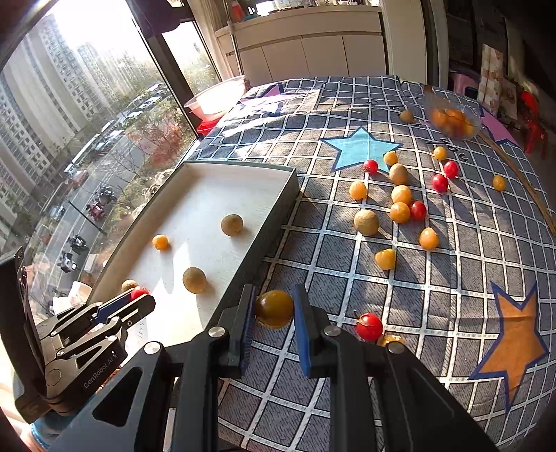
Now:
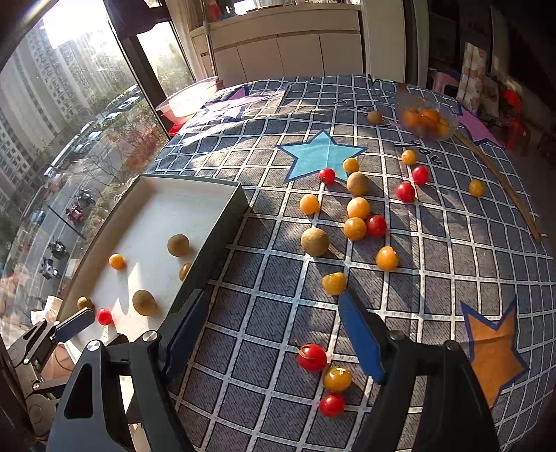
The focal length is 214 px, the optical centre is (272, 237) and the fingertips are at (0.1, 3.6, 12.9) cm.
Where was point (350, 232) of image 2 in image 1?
[396, 215]
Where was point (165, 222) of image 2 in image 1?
[214, 204]
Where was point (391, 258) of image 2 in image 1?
[433, 238]
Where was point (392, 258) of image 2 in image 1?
[433, 238]
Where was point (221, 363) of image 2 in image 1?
[277, 338]
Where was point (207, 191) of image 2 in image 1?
[257, 176]
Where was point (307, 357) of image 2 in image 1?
[367, 325]
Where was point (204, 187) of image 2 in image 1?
[254, 172]
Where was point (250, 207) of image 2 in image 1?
[301, 192]
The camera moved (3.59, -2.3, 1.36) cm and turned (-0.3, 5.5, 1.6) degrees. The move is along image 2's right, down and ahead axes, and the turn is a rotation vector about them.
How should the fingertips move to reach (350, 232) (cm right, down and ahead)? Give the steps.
Match in image 1: (396, 215)
Lens distortion: too large to triangulate
Depth ≈ 19.5 cm
Right of the camera ≈ 7.4 cm
Down from the camera ≈ -0.4 cm
Offset = (right, down, depth) - fingertips = (7.4, -0.4, 19.5) - (0.1, 3.6, 12.9) = (7.3, -4.0, 6.6) cm
Between the fingers? no
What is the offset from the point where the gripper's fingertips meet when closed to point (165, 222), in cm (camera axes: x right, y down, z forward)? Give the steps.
Match in image 1: (214, 204)
Lens distortion: too large to triangulate
Depth ≈ 26.6 cm
Right of the camera ≈ -14.6 cm
Down from the camera ≈ -2.1 cm
Offset = (right, down, depth) - fingertips = (-14.6, -2.1, 26.6) - (0.1, 3.6, 12.9) = (-14.7, -5.7, 13.7) cm
Between the fingers? no
